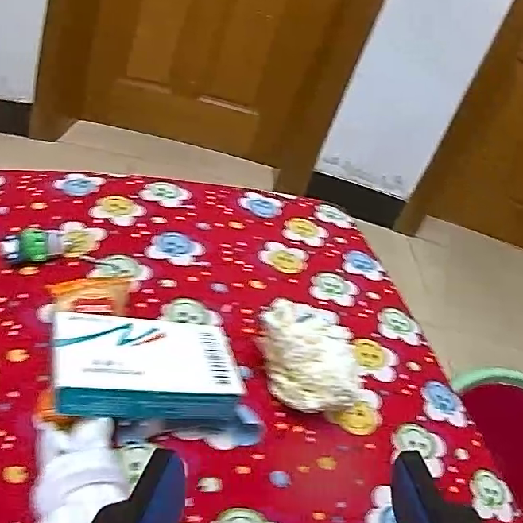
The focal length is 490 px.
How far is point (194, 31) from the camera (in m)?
1.378
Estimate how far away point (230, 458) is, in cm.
24.3
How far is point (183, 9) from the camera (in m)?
1.321
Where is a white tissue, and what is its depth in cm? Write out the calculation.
Pixel: (310, 363)
Endpoints: (267, 362), (351, 345)
Size in pixels = sqrt((351 - 267)^2 + (362 - 345)^2) = 86 px
Real size: about 4.9 cm
Distance from the camera = focal length * real size / size in pixels = 490 * 4.9 / 86 = 27.9 cm
